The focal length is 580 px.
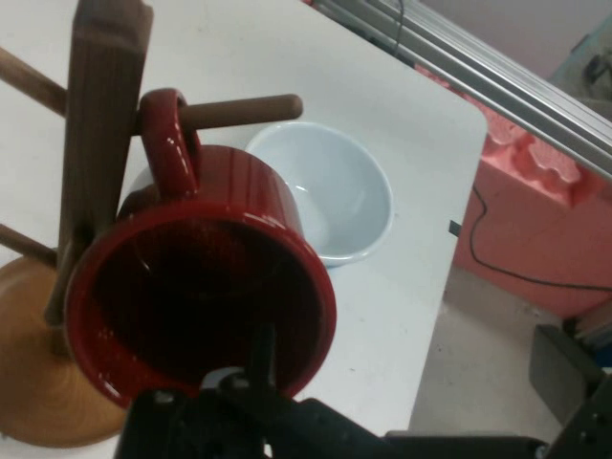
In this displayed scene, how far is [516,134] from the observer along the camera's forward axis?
111.1 cm

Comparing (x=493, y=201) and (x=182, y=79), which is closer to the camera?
(x=182, y=79)

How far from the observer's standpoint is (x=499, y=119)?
110.1 cm

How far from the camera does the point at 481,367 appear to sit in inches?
48.77

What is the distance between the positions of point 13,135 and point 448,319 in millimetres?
998

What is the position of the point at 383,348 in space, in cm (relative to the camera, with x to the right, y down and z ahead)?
(6.9, 10.7, 51.7)

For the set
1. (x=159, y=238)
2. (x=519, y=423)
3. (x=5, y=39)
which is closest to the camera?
(x=159, y=238)

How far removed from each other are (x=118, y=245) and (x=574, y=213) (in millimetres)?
1079

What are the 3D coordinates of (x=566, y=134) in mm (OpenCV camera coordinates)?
(411, -150, 923)

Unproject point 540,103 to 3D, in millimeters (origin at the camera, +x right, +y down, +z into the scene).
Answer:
(363, -195, 906)

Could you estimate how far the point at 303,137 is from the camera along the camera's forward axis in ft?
1.75

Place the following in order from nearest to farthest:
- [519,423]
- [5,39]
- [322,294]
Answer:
[322,294], [5,39], [519,423]

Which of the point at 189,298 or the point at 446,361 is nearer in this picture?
the point at 189,298

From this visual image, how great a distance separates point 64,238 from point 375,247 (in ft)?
0.92

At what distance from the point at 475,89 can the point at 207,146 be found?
2.478 feet

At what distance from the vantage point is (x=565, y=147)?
0.94m

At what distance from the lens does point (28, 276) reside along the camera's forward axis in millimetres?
428

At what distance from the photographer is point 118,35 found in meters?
0.18

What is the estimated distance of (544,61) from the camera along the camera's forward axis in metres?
1.07

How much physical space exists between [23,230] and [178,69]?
233mm

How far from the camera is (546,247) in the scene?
1.20m

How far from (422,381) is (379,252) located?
68.6 cm
